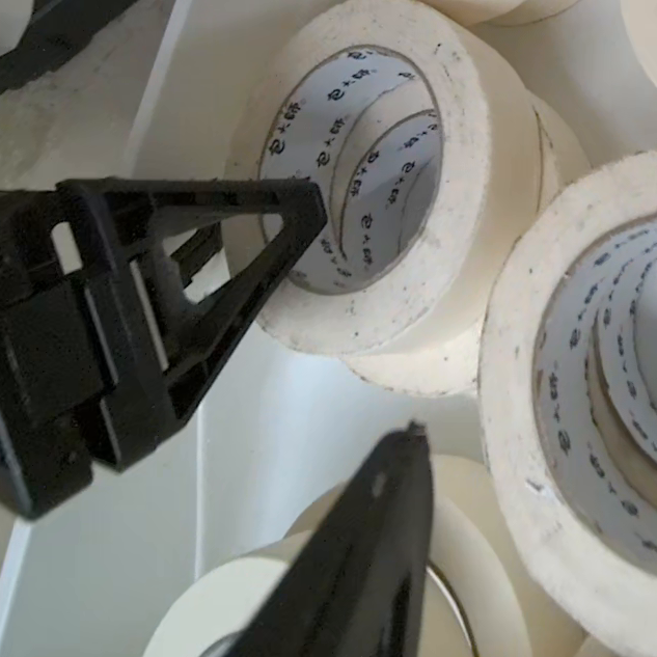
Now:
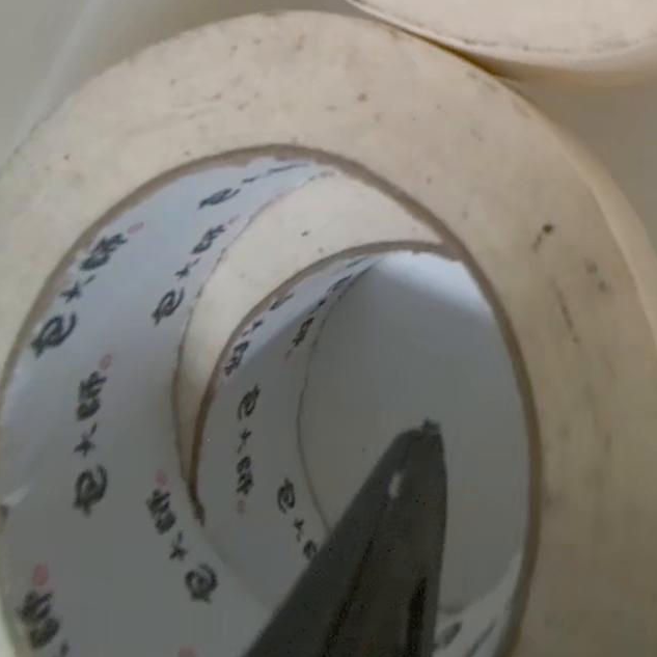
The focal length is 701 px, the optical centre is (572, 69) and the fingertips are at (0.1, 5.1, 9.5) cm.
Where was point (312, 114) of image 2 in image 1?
[358, 33]
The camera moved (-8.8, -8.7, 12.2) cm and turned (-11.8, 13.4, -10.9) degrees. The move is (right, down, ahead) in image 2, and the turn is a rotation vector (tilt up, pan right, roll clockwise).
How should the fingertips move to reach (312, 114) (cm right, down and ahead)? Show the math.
Match in image 1: (358, 33)
Lens distortion: small
Corrected for the turn = (358, 33) rotated by (11.8, -13.4, 10.9) degrees = (176, -192)
Disparity in y = -192 - 114 = -306 px
Pixels from centre = -192 - 69 = -261 px
Depth = (focal length * move down - pixels from centre * move ahead) / disparity = (701 * (-8.7) - (-261) * 12.2) / (-306) = (-6098.7 - (-3184.2)) / (-306) = -2914.5 / (-306) = 9.5 cm
Right of the camera = (x - centre x) * depth / focal length = (312 - 572) * 9.5 / 701 = -3.5 cm
Down from the camera = (y - centre y) * depth / focal length = (114 - 69) * 9.5 / 701 = 0.6 cm
From the fingertips = (right, down, depth) - fingertips = (-3.5, 0.6, 9.5) - (0.1, 5.1, 9.5) = (-3.6, -4.5, 0.0) cm
Is that point where the fingertips would close? no
